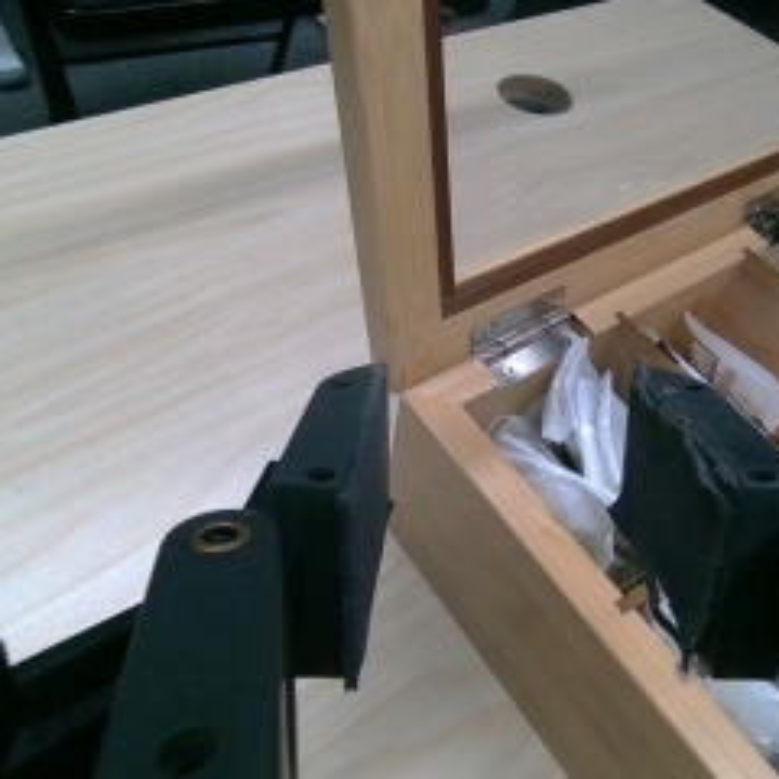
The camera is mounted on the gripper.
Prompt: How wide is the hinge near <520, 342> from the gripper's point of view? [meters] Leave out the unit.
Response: 0.020

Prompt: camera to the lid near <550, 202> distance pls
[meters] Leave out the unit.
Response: 0.215

